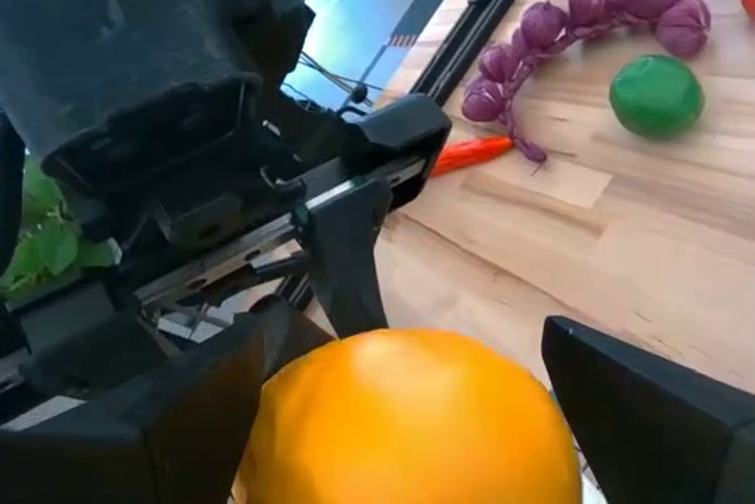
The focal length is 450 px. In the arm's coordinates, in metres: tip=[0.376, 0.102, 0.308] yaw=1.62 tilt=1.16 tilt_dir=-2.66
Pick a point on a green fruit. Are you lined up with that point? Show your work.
Green fruit: pixel (656, 88)
Where the gripper would land if lowered vertically: (718, 489)
Offset right in the image ≈ 0.082 m (measured parallel to the ground, though from here the point appears left of the landing spot)
Offset up in the image ≈ 0.300 m
Image right, in the arm's axes = (cos(yaw), sin(yaw)) = (cos(1.62), sin(1.62)) = (-0.049, 0.999)
Image up, in the arm's axes = (-sin(yaw), cos(yaw)) = (-0.999, -0.049)
Move = offset right × image right + offset up × image up = 0.082 × (-0.049, 0.999) + 0.300 × (-0.999, -0.049) = (-0.304, 0.067) m
Target = tip + move = (0.376, 0.102) + (-0.304, 0.067) = (0.072, 0.169) m
Length of the move = √((-0.304)² + 0.067²) = 0.311 m
Lined up (within 0.02 m)? 0.311 ≥ 0.02, so no
